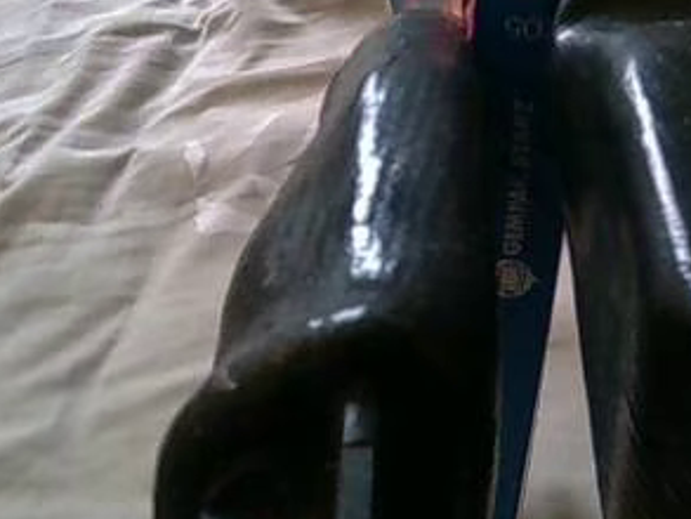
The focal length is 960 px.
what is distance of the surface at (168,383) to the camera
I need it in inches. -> Approx. 15.4 inches
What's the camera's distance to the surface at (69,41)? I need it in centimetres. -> Approx. 55.6 centimetres
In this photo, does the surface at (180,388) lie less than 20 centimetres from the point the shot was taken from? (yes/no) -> No
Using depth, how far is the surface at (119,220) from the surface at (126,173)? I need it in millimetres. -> Approx. 30 millimetres
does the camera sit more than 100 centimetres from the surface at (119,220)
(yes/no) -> No
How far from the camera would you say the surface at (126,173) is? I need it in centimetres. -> Approx. 47.2 centimetres
